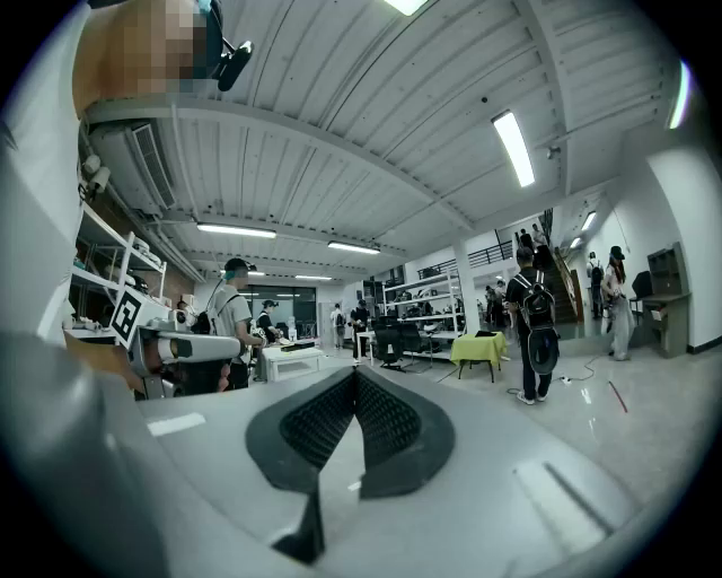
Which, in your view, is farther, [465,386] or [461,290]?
[461,290]

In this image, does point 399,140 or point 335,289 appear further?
point 335,289

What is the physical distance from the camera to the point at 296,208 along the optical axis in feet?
9.198

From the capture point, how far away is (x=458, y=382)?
2296 millimetres

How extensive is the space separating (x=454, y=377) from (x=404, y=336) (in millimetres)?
1232

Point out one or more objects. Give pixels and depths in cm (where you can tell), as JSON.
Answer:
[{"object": "yellow-green cover", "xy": [480, 348], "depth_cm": 222.5}, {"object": "backpack", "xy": [531, 305]}]

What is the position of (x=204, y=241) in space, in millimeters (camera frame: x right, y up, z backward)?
(-3808, 1069, -3271)

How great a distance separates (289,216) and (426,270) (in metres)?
3.476

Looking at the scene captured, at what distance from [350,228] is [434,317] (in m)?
2.804

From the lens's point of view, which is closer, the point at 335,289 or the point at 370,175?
the point at 370,175

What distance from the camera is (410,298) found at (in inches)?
185.47

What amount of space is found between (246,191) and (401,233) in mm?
3358

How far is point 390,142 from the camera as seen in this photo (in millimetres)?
1688

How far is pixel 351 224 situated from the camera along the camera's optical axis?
350.9cm

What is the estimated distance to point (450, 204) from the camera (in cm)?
294.6

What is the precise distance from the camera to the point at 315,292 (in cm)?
605.9

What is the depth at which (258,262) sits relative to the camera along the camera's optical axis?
4.743 metres

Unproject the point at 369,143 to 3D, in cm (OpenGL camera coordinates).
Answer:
(11.5, 168.1, -170.1)
